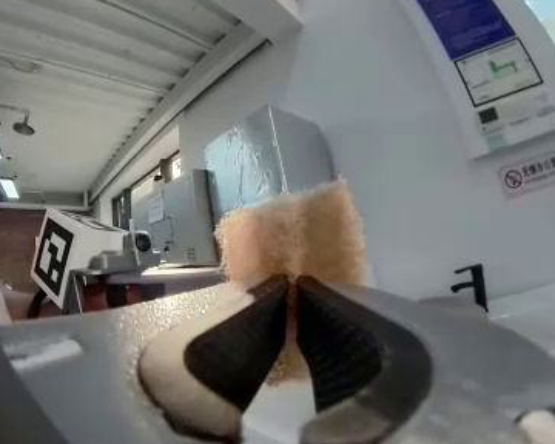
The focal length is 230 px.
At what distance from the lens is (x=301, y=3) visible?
3.451 ft

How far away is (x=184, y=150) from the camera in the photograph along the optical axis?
6.555 ft

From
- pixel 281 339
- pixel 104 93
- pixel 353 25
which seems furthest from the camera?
pixel 104 93

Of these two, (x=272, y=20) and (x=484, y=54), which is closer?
(x=484, y=54)

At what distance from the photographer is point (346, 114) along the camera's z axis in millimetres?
1002

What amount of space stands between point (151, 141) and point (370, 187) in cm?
257.3

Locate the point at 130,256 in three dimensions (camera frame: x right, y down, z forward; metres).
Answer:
(-0.129, 0.036, 0.195)

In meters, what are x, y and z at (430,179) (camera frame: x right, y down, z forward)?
(0.617, -0.144, 0.816)

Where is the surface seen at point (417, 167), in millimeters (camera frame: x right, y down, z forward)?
(576, -203, 843)

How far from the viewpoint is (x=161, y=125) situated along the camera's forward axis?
7.236 ft

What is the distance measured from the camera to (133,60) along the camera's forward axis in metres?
1.443

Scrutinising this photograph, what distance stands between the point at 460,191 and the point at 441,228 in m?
0.164

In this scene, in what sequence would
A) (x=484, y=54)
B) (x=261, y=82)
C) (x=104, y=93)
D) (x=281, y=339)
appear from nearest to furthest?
1. (x=281, y=339)
2. (x=484, y=54)
3. (x=261, y=82)
4. (x=104, y=93)

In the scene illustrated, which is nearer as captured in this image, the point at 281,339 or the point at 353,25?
the point at 281,339

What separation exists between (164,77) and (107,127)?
1.263 m

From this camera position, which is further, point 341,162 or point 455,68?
point 341,162

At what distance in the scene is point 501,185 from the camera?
0.649 metres

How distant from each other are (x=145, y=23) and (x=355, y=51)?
1.431 metres

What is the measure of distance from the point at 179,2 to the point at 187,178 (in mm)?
1158

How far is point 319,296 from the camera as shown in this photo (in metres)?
0.099

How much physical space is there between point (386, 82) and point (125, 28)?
1.751 m

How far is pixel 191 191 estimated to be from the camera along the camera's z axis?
105.2 centimetres

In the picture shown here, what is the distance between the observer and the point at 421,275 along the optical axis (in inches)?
34.82
